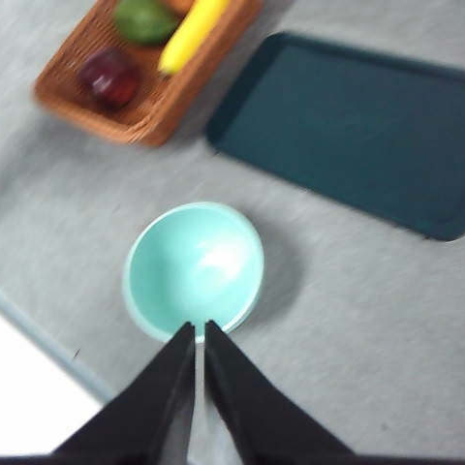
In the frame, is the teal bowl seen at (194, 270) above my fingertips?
Yes
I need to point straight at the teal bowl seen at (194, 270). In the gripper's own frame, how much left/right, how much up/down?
Left by 0.1 in, then down by 4.4 in
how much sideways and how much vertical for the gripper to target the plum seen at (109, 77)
Left by 3.9 in, then up by 2.2 in
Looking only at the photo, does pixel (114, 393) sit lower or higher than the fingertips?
Lower
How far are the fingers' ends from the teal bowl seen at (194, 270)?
11.3 in
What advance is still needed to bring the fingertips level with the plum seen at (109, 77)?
16.4 in
